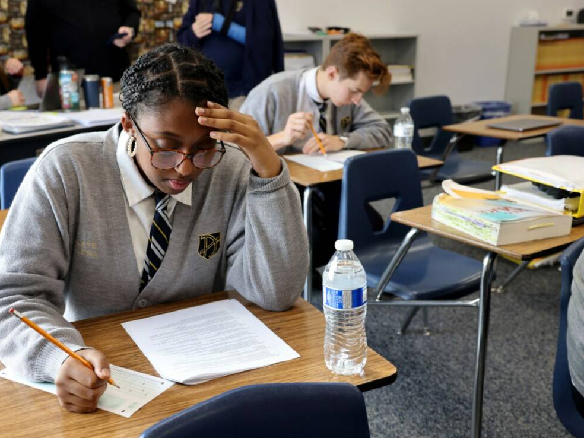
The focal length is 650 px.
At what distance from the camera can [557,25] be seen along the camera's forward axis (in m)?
6.90

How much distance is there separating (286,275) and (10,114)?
2.64 meters

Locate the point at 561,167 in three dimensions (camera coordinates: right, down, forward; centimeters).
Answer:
(89, -17, 214)

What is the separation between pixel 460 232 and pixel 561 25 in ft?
19.0

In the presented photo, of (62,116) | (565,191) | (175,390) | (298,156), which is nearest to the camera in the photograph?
(175,390)

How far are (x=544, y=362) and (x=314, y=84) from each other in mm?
1511

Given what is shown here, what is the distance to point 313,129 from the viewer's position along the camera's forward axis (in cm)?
277

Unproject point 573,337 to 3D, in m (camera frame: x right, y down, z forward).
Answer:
(0.60, 0.25, 1.40)

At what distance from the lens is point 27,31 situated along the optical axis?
13.3ft

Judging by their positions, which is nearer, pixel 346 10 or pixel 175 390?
pixel 175 390

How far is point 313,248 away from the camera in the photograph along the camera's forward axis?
288cm

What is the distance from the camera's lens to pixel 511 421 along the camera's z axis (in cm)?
216

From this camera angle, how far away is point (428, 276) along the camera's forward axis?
226cm

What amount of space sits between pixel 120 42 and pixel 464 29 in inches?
146

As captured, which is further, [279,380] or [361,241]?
[361,241]

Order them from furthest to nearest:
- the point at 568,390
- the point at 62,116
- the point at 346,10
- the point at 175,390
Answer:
the point at 346,10 > the point at 62,116 > the point at 568,390 > the point at 175,390

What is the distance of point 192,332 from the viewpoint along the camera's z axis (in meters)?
1.26

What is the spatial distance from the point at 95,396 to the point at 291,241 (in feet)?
1.77

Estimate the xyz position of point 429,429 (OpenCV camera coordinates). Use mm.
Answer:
(447, 686, 2114)

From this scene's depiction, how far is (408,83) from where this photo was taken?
6084mm

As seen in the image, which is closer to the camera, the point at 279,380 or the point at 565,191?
the point at 279,380

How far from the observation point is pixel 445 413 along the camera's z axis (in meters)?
2.20

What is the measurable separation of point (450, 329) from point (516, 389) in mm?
475
